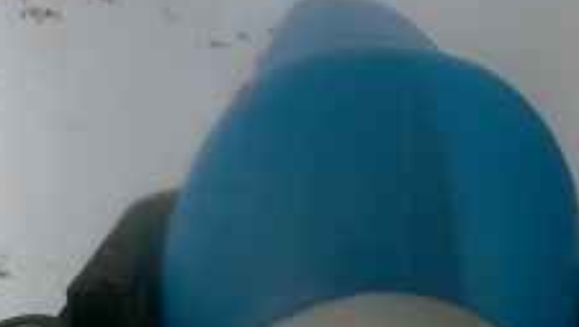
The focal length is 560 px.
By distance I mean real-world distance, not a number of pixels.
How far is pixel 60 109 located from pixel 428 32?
15.0 cm

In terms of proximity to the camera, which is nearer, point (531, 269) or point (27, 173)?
point (531, 269)

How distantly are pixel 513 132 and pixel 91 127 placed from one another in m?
0.19

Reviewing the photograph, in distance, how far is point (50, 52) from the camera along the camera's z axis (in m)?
0.22

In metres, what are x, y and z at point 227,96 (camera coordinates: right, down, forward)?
(-0.025, -0.027, 0.227)

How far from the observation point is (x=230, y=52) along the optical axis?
0.728 ft

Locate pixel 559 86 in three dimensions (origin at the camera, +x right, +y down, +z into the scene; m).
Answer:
(0.109, -0.031, 0.228)

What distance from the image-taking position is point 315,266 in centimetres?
6.9

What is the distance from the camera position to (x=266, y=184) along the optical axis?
7.3 centimetres

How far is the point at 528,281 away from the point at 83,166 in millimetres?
199

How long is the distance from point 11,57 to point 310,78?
188 mm

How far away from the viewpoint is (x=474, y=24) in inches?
8.69

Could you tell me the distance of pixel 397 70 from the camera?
0.249 ft

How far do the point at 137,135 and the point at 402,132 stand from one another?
0.575 feet

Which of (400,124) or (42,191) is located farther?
(42,191)

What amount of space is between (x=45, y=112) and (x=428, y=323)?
20.7cm

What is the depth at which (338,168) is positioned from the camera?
72 mm

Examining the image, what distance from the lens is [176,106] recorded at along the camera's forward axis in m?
0.23

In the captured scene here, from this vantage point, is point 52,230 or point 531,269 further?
point 52,230

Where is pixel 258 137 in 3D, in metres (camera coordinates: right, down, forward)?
(-0.004, -0.003, 0.074)

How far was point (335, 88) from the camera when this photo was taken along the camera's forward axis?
75 mm
